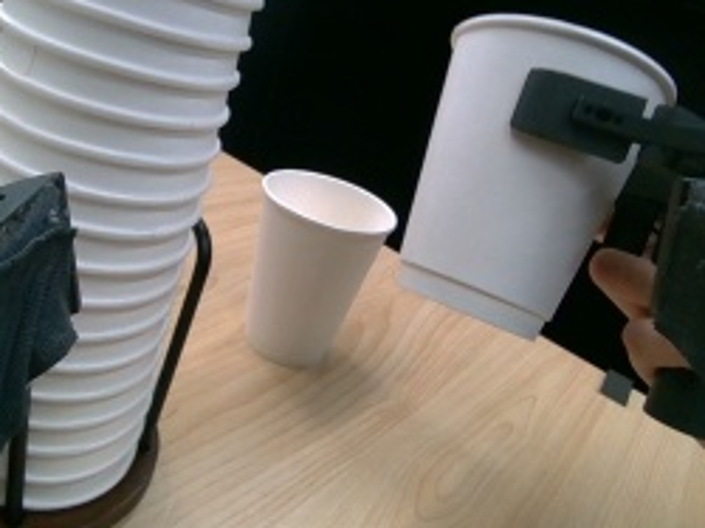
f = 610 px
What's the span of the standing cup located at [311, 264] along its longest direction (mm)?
Approximately 127 mm.
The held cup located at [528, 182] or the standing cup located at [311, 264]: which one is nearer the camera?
The held cup.
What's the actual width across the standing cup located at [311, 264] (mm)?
Approximately 69 mm.
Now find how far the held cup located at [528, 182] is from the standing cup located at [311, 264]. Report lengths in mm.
Approximately 171 mm.
